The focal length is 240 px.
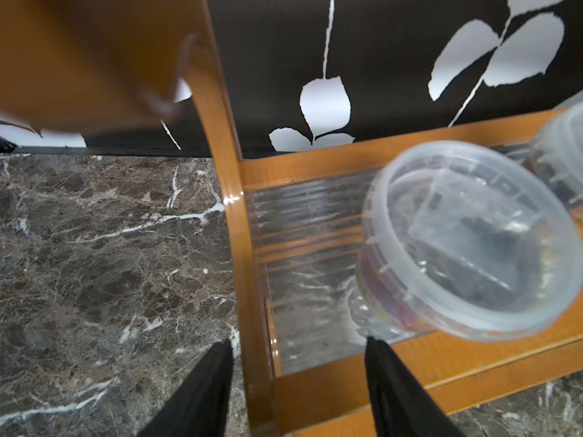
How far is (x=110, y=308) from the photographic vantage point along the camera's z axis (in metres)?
0.29

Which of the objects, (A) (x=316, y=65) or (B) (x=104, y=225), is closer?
(A) (x=316, y=65)

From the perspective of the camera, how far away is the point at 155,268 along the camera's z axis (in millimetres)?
307

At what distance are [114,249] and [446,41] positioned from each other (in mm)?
465

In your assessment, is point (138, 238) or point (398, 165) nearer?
point (398, 165)

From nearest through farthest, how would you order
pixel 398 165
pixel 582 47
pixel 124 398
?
1. pixel 398 165
2. pixel 124 398
3. pixel 582 47

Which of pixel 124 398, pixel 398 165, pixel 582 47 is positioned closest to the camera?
pixel 398 165

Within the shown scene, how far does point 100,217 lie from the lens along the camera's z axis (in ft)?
1.12

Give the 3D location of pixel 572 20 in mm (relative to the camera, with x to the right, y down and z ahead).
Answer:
(306, -202, 250)

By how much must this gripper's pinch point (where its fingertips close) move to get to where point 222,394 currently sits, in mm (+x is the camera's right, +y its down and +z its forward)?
(-23, -1, -25)

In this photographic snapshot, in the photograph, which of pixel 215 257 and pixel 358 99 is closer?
pixel 215 257

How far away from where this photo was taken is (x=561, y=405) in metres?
0.23

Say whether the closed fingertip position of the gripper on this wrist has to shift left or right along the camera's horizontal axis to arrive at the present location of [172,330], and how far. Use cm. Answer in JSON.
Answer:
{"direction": "left", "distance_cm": 13.2}

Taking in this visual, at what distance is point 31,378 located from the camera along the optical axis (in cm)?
25.7

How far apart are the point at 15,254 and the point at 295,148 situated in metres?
0.39

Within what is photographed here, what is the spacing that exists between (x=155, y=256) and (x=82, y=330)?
0.10m

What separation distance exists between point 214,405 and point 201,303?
23.7 cm

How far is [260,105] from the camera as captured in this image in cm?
34.7

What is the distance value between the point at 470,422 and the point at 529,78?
38.1cm

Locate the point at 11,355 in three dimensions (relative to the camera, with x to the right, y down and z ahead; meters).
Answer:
(-0.289, 0.133, 0.267)

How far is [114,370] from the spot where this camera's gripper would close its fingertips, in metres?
0.26

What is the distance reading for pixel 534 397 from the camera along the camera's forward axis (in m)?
0.24

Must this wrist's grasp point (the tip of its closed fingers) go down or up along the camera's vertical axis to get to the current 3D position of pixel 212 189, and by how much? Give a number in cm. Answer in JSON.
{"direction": "up", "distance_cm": 8.8}

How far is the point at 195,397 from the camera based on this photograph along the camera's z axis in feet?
0.21

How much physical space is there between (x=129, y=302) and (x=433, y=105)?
0.46 metres

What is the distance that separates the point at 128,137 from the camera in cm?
40.3

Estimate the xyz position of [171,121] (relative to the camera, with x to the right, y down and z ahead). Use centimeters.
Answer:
(-18.2, -13.9, 37.7)
